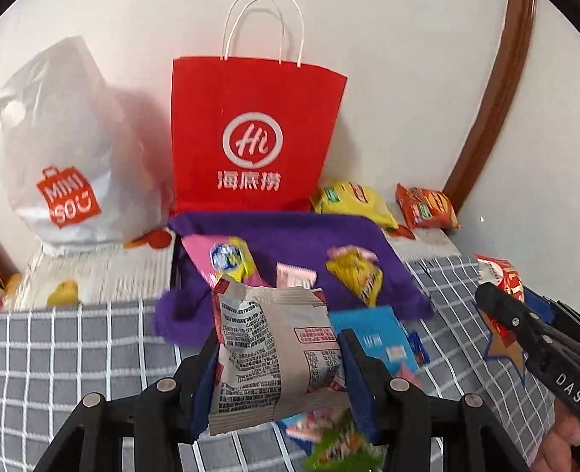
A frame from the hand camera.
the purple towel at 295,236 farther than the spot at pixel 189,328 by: 198 millimetres.
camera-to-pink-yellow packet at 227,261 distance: 288 millimetres.
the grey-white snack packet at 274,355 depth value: 95 millimetres.
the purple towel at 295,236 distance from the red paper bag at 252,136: 177 millimetres.
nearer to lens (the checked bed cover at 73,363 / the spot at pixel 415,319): The checked bed cover at 73,363.
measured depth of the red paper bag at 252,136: 347 millimetres.
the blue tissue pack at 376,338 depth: 245 millimetres.
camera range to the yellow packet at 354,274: 348 millimetres.
